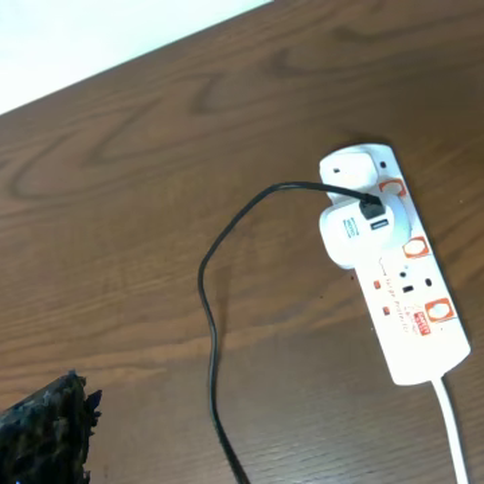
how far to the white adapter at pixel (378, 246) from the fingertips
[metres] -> 0.252 meters
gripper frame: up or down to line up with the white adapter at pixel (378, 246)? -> down
